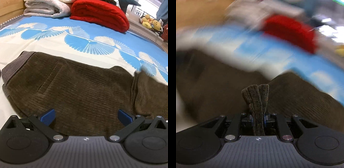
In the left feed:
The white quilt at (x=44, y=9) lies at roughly seven hundred one millimetres from the camera.
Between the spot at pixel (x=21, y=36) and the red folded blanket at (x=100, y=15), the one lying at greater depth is the red folded blanket at (x=100, y=15).
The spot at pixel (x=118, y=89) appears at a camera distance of two hundred seventy-five millimetres.
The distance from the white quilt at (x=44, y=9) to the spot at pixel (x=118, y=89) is one thousand twenty-six millimetres.
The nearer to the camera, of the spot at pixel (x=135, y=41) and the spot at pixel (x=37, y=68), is the spot at pixel (x=37, y=68).
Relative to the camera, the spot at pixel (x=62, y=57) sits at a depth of two hundred eighty-one millimetres.
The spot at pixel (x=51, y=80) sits two hundred twenty-five millimetres from the camera.
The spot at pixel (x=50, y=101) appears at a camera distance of one hundred ninety-four millimetres.
